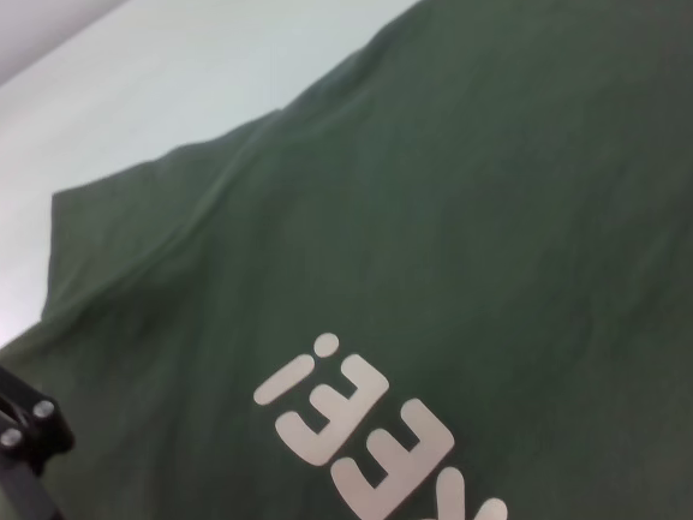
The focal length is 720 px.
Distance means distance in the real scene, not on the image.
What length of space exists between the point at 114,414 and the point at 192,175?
183 mm

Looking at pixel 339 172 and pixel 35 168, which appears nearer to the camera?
pixel 339 172

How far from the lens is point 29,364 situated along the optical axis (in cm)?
42.9

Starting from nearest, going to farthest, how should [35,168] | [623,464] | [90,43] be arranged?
[623,464] → [35,168] → [90,43]

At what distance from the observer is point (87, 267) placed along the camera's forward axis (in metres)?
0.48

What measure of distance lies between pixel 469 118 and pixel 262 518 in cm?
26.4

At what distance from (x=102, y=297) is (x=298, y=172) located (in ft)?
0.47

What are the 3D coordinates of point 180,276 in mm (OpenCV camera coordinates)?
(-100, 10, 441)

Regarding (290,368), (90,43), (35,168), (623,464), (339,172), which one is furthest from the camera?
(90,43)

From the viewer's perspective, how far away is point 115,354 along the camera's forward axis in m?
0.42

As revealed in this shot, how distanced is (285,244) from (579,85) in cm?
19.9

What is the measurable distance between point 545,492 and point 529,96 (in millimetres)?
249

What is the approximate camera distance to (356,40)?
0.55 metres

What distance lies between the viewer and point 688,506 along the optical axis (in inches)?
10.66

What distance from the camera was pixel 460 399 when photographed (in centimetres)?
32.9

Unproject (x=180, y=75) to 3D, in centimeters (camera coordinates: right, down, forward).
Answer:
(-13.6, -15.2, 60.0)

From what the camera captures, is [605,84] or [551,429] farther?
[605,84]

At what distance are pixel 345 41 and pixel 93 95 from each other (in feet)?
0.75

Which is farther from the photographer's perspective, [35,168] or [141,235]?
[35,168]

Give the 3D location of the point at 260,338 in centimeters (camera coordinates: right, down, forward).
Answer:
(-4.7, 4.2, 39.2)

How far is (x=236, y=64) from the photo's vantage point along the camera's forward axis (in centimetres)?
58.2

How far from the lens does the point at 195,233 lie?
462mm

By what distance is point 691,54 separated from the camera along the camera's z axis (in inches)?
16.68
